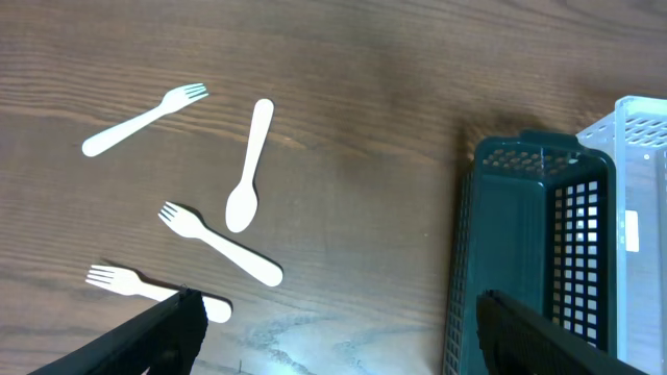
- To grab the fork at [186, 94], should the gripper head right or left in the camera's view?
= left
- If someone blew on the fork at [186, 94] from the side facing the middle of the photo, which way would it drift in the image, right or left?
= left
